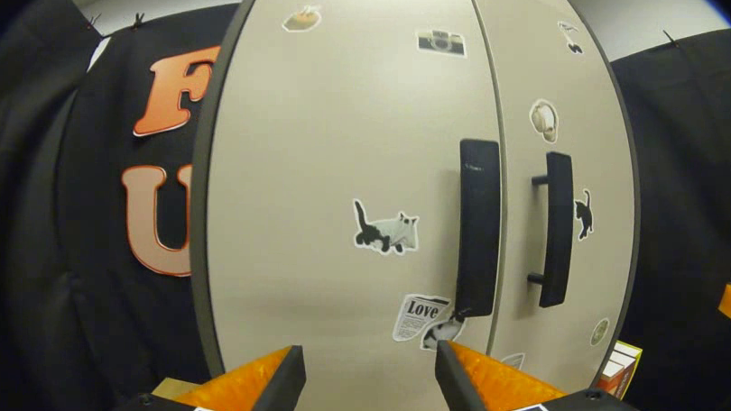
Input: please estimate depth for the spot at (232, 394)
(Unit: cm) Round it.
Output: 8 cm
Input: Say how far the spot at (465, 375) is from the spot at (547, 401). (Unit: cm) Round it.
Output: 4 cm
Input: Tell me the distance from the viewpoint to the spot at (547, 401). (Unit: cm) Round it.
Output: 6 cm
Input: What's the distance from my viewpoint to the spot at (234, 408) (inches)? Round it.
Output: 3 in
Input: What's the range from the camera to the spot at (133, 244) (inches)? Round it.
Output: 24 in
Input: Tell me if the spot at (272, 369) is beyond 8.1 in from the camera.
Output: no
